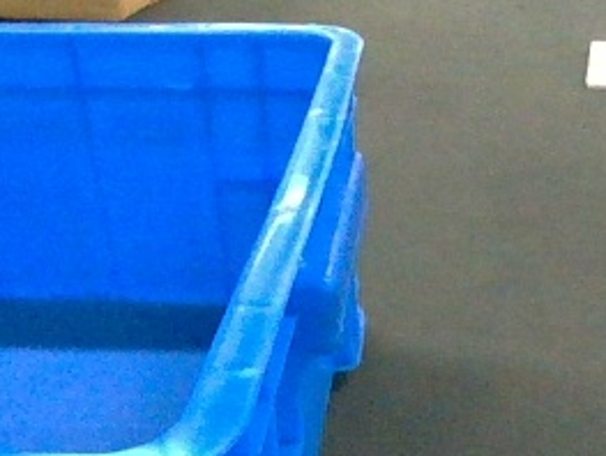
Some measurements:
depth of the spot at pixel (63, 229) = 0.53 m.
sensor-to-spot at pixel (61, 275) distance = 0.54 m.
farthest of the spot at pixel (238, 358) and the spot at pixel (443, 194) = The spot at pixel (443, 194).
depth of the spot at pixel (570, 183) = 0.73 m.
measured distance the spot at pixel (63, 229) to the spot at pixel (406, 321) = 0.20 m.
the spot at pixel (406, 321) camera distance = 0.54 m.
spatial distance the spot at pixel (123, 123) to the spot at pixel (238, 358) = 0.29 m.
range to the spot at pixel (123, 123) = 0.49 m.
